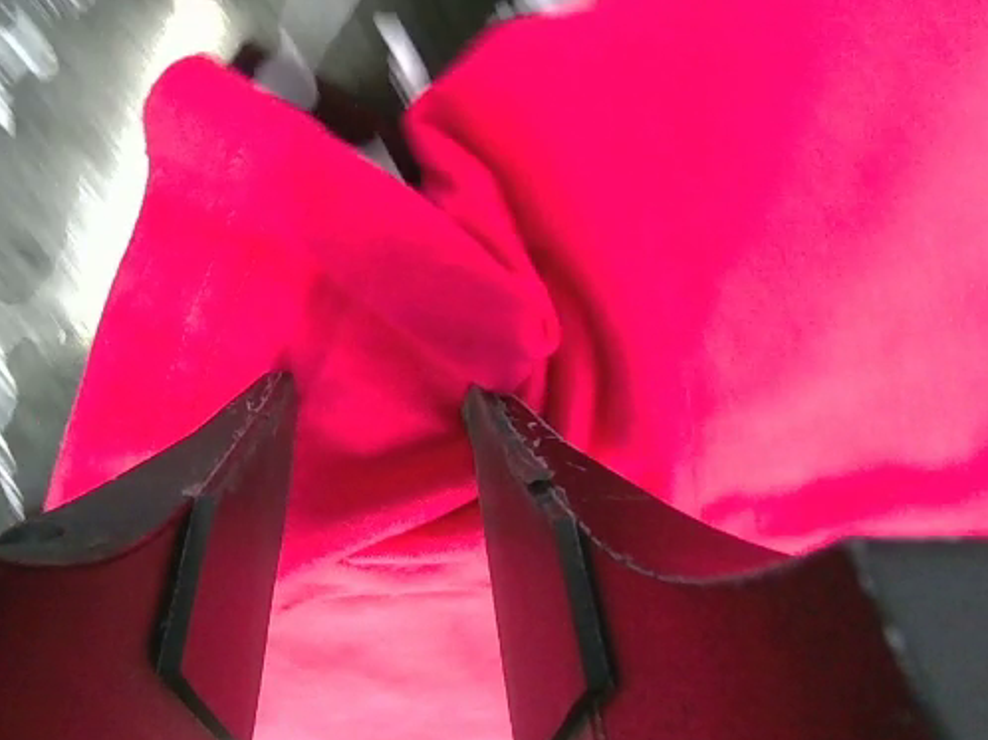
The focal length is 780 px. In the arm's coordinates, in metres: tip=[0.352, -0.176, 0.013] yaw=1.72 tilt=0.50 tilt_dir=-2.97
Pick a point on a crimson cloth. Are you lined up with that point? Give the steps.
Crimson cloth: pixel (717, 217)
Where the gripper would land: (381, 405)
Error right in the picture ≈ 0.055 m
Error up in the picture ≈ 0.040 m
Picture right, in the arm's axes = (cos(yaw), sin(yaw)) = (cos(1.72), sin(1.72)) = (-0.149, 0.989)
Picture up, in the arm's axes = (-sin(yaw), cos(yaw)) = (-0.989, -0.149)
Move = error right × picture right + error up × picture up = 0.055 × (-0.149, 0.989) + 0.040 × (-0.989, -0.149) = (-0.048, 0.048) m
Goal = tip + move = (0.352, -0.176) + (-0.048, 0.048) = (0.304, -0.128) m
Distance to move = √((-0.048)² + 0.048²) = 0.068 m
Lined up (within 0.02 m)? 0.068 ≥ 0.02, so no
